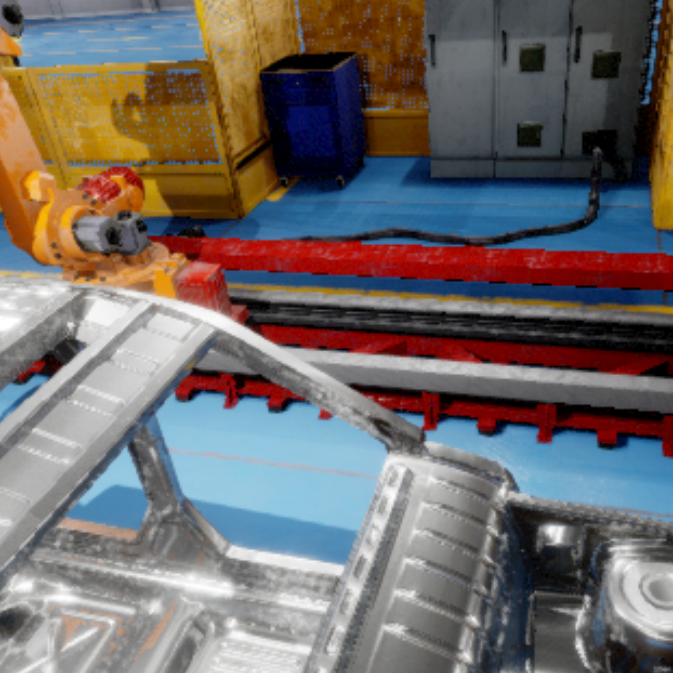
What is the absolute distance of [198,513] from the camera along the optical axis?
2.52 meters

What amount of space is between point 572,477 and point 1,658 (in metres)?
2.69

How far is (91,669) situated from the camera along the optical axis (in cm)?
252

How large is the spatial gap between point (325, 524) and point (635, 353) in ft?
6.92

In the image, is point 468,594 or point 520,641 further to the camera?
point 520,641

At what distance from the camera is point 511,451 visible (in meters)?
3.73

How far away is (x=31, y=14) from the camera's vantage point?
27714 mm

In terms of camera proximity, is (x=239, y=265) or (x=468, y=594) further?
(x=239, y=265)

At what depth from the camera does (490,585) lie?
5.10ft

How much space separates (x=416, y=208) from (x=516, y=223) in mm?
1066

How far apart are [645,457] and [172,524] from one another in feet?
8.10

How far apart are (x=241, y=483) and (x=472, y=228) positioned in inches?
143

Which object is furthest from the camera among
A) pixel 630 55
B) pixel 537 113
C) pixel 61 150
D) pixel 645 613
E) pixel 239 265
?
pixel 61 150

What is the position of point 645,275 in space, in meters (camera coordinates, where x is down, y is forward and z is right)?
(-0.35, 4.04, 1.85)

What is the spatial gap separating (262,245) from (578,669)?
149 inches

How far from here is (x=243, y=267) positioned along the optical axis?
4968mm

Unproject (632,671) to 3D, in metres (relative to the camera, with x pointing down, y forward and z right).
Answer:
(0.84, 1.63, 0.74)

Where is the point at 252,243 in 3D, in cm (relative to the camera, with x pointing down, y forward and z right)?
(-65, 508, -59)

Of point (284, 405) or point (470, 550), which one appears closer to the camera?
point (470, 550)

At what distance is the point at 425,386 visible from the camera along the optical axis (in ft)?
12.7

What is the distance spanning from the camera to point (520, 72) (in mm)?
6828

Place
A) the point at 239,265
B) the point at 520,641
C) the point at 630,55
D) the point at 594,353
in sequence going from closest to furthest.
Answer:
the point at 520,641 → the point at 594,353 → the point at 239,265 → the point at 630,55

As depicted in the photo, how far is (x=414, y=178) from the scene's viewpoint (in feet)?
25.4
